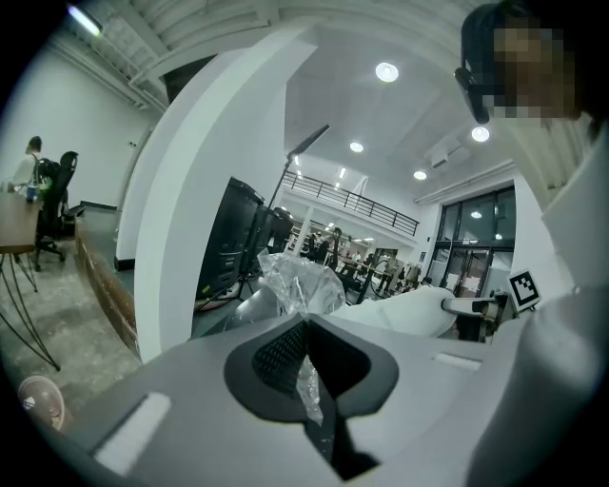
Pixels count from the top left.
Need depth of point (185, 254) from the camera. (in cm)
48.8 centimetres
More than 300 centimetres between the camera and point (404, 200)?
Yes
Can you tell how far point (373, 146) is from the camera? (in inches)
192.3 inches
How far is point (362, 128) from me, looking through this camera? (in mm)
4387 millimetres
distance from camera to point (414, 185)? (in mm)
5624 millimetres
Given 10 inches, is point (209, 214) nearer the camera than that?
No
